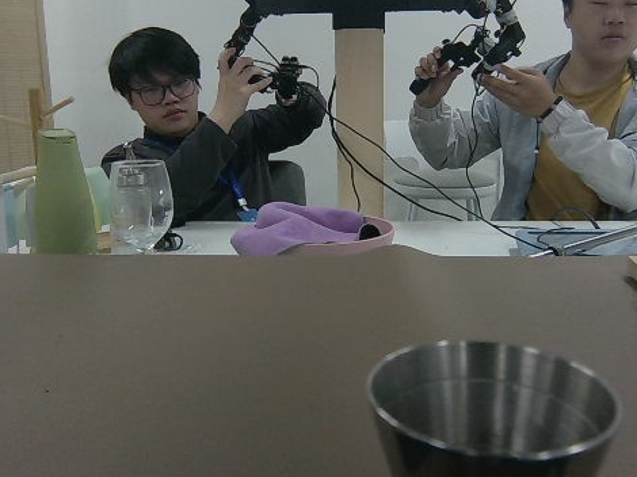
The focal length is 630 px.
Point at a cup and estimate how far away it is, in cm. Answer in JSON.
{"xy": [495, 431], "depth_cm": 13.8}
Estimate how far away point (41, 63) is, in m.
2.03
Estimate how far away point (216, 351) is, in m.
0.43
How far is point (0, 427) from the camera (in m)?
0.33
